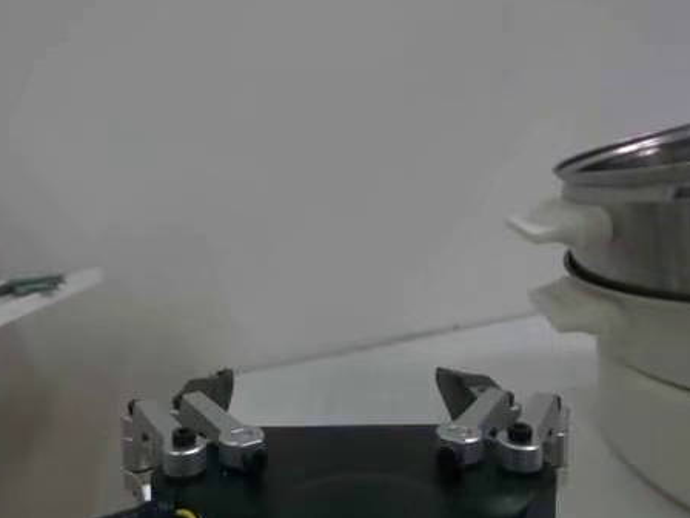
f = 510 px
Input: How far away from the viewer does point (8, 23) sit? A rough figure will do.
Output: 675 mm
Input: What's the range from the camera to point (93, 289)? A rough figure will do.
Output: 747 mm
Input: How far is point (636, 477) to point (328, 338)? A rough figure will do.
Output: 444 mm
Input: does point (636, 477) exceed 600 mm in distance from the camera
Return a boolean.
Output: False
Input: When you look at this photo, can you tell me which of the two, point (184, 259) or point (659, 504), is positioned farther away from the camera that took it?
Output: Point (184, 259)
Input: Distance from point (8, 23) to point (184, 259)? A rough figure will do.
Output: 412 mm
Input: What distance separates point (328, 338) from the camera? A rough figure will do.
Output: 745 mm
